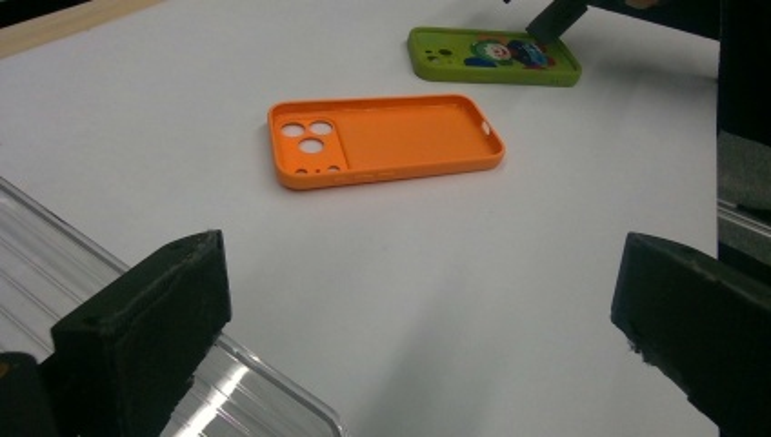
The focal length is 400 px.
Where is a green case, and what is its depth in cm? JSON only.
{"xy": [490, 55], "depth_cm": 35.1}
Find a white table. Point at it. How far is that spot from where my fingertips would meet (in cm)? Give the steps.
Where the fingertips would meet: pixel (419, 244), depth ~ 11.4 cm
White table: pixel (564, 237), depth ~ 23.7 cm
Forward = object depth - fingertip depth = 23.7 - 11.4 = 12.3 cm
Right of the fingertips ~ 9.8 cm
Down from the fingertips ~ 0.4 cm
Distance = sqrt(forward**2 + right**2 + down**2) = sqrt(12.3**2 + 9.8**2 + 0.4**2) = 15.7 cm
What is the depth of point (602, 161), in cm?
28.8
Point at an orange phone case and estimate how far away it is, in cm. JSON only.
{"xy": [388, 139], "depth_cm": 27.3}
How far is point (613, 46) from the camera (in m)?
0.414
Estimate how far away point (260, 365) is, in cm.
17.1
